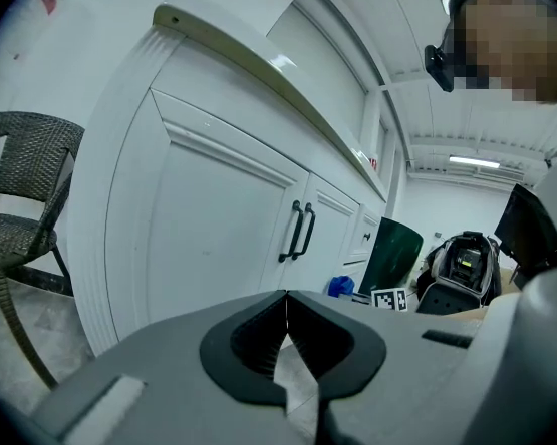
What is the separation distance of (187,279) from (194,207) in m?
0.103

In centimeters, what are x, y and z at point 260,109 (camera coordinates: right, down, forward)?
(-2.9, -17.1, 19.7)

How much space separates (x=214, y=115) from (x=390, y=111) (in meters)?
3.191

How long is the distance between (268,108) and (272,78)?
0.157 feet

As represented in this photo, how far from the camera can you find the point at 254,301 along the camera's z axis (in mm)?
91

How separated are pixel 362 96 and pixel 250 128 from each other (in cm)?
244.3

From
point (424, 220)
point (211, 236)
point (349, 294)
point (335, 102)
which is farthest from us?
point (424, 220)

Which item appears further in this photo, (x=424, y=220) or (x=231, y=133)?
(x=424, y=220)

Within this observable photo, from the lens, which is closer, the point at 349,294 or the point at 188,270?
the point at 188,270

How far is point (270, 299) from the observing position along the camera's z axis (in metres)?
0.094

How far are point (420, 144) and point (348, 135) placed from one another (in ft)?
12.411

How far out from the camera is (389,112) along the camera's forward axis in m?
1.841

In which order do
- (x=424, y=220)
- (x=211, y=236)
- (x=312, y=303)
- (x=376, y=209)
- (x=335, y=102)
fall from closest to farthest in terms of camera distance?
(x=312, y=303)
(x=211, y=236)
(x=376, y=209)
(x=335, y=102)
(x=424, y=220)

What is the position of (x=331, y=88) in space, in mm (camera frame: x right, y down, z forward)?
(509, -1324, 1131)

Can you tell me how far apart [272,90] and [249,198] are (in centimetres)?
18.4

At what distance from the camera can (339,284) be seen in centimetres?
44.0

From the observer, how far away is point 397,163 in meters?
2.704

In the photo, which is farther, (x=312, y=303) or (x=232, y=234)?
(x=232, y=234)

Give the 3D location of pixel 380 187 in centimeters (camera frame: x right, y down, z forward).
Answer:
(45.8, -15.4, 58.4)

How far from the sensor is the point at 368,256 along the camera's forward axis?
704 mm

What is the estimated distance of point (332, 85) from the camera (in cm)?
113.1

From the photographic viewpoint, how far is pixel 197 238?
0.194 metres

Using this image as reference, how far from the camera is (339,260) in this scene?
48.6cm
